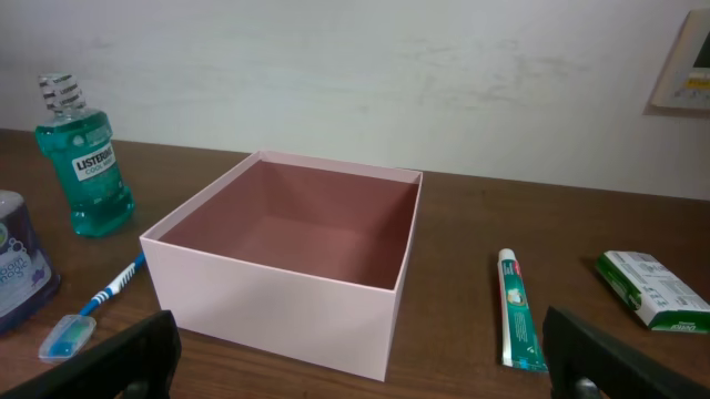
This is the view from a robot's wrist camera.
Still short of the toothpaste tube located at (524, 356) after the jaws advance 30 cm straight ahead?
no
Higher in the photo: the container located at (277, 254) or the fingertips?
the container located at (277, 254)
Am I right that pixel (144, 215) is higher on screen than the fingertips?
yes
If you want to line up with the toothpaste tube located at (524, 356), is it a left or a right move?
right
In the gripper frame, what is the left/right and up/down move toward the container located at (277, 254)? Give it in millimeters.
84 mm left, 152 mm down
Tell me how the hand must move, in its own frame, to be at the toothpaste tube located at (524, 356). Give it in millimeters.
136 mm right, 161 mm down, 135 mm forward
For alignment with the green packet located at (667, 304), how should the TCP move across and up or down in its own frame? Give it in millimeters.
278 mm right, 145 mm down
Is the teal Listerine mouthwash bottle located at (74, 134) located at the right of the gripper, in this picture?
no
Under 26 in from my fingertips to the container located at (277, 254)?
yes
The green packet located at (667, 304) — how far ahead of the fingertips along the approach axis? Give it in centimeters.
17.8 cm
